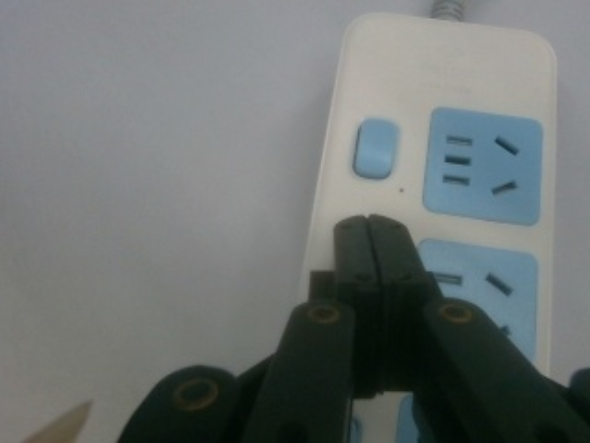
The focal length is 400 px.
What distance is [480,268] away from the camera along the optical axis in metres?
0.109

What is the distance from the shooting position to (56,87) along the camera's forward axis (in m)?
0.172

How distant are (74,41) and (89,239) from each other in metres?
0.087

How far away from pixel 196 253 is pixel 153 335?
31 mm

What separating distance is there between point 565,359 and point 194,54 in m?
0.182

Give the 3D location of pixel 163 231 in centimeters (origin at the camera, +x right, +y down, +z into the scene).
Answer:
(-4.8, 0.4, 15.3)

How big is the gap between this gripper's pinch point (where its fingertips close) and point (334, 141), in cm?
3.4

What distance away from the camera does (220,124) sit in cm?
16.1

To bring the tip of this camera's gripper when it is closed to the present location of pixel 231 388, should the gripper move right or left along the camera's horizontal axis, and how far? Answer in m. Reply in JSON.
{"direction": "left", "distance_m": 0.028}

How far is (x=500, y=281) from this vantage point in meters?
0.107

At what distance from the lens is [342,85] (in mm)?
128

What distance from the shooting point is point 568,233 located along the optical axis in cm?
13.8

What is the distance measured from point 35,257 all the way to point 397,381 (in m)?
0.140

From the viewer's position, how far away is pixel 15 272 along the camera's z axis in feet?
0.508

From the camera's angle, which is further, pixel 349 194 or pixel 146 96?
pixel 146 96

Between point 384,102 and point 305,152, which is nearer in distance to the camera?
point 384,102

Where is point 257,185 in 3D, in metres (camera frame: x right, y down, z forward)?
(-0.014, -0.014, 0.154)

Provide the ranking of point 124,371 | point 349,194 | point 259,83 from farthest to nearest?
point 259,83 > point 124,371 > point 349,194

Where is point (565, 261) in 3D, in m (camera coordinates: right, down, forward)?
(0.097, 0.014, 0.136)

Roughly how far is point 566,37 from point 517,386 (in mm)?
167

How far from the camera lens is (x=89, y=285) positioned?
15.1cm

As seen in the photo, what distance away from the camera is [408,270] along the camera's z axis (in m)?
0.076

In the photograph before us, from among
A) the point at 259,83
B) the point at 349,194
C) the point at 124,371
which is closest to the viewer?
the point at 349,194

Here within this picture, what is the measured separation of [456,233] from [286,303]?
0.063 m

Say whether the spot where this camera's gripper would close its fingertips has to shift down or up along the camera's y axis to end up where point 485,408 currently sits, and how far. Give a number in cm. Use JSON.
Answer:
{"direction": "down", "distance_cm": 1.7}

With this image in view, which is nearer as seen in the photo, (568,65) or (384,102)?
(384,102)

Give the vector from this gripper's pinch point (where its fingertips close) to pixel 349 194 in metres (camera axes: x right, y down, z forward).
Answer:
(-0.003, -0.014, 0.008)
